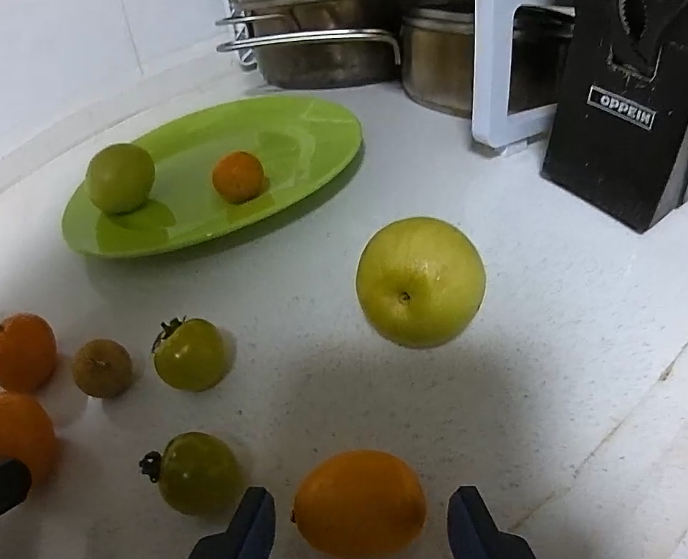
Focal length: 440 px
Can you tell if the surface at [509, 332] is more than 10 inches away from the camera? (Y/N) N.
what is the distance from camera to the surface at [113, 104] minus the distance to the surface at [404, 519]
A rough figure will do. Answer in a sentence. The depth of the surface at [113, 104] minus the depth of the surface at [404, 519] comes out to 14 inches.
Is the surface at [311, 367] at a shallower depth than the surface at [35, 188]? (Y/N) Y.
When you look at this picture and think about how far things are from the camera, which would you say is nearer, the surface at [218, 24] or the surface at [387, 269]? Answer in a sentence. Checking the surface at [218, 24] against the surface at [387, 269], the one with less depth is the surface at [387, 269].
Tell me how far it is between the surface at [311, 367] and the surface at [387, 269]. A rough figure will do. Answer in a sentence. Measured in 3D, the distance from the surface at [311, 367] to the surface at [387, 269] is 2 inches.
